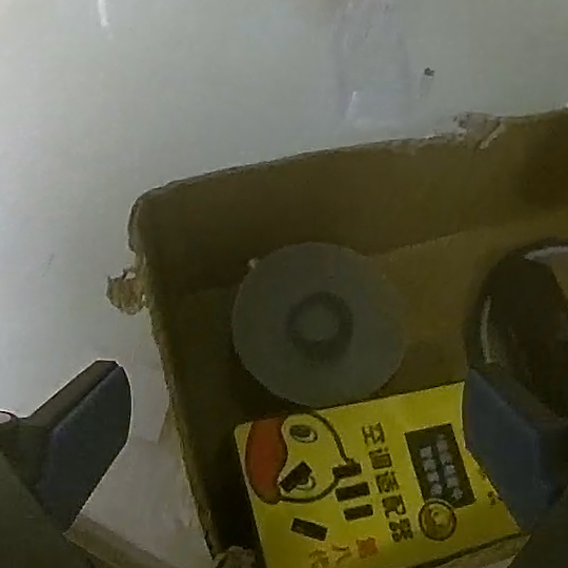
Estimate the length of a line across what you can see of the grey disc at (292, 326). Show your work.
Real size ≈ 5.6 cm
Edge pixels: (233, 330), (402, 320)
Size in pixels = sqrt((402 - 233)^2 + (330 - 320)^2) = 169 px
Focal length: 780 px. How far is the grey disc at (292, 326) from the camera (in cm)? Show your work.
Depth = focal length * real size / size in pixels = 780 * 5.6 / 169 = 25.8 cm
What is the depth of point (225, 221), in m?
0.254
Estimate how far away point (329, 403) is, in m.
0.236
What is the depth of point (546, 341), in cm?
29.2
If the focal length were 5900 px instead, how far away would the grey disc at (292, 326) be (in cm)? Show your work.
Depth = focal length * real size / size in pixels = 5900 * 5.6 / 169 = 195.5 cm
